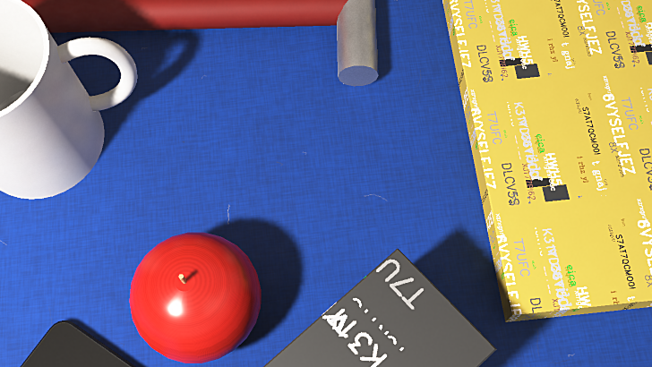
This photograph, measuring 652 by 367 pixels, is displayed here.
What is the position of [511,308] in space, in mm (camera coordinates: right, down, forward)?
(107, 72, 434)

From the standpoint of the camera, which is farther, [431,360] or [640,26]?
[640,26]

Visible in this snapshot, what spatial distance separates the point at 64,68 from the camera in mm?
433

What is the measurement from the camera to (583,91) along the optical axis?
0.486 m

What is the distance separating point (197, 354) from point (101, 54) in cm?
18.1

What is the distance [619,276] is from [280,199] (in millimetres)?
209

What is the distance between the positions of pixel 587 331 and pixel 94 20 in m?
0.378

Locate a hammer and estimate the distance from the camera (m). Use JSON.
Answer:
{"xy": [233, 13], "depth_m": 0.513}

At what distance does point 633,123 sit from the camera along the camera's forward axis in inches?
18.79

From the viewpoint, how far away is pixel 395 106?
0.508m

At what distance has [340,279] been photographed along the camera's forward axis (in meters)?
0.463

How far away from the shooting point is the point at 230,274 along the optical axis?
0.402 metres

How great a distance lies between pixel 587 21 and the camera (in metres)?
0.506

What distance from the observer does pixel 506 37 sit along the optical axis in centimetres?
50.3

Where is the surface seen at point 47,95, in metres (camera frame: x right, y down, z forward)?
(-0.154, -0.049, 0.413)

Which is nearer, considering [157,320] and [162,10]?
[157,320]

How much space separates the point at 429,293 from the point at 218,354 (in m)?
0.119
